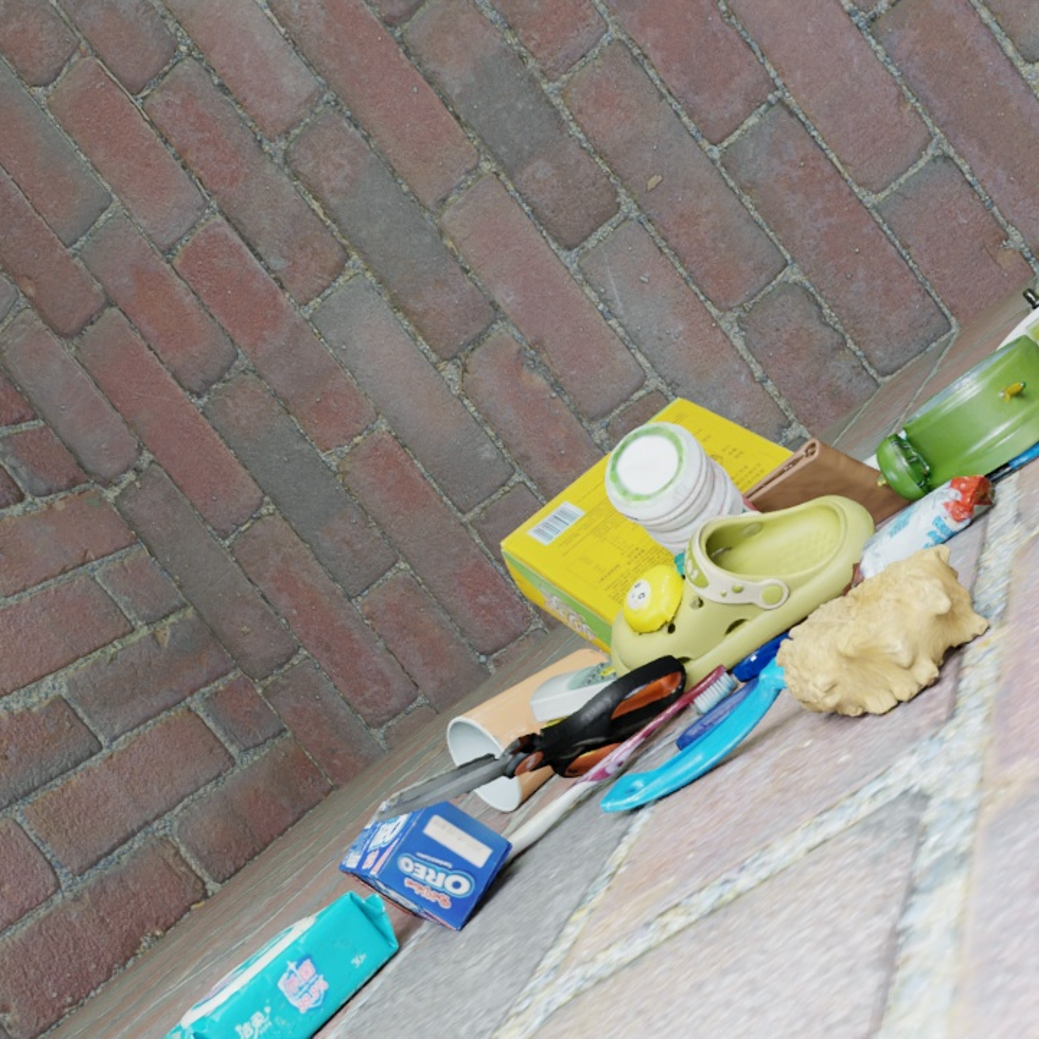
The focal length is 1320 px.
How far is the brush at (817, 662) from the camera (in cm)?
58.3
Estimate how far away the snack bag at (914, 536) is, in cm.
74.5
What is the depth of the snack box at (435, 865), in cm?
78.6
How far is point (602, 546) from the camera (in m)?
1.021
